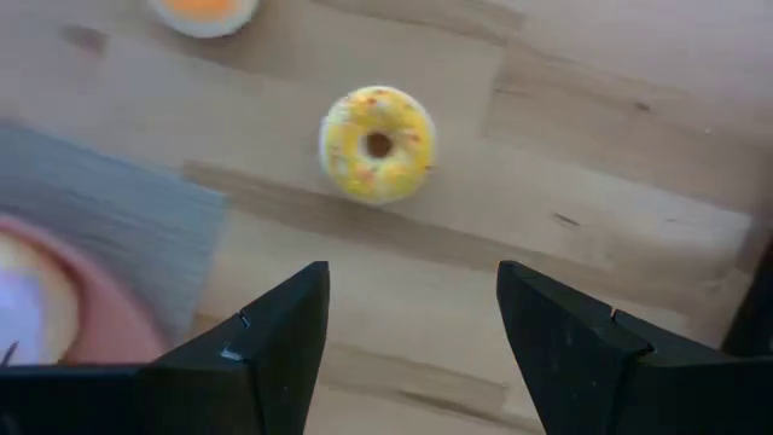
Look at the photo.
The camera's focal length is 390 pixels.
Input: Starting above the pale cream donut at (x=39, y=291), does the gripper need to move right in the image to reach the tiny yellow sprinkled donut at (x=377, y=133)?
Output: yes
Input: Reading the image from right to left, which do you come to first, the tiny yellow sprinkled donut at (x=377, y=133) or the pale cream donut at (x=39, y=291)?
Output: the tiny yellow sprinkled donut
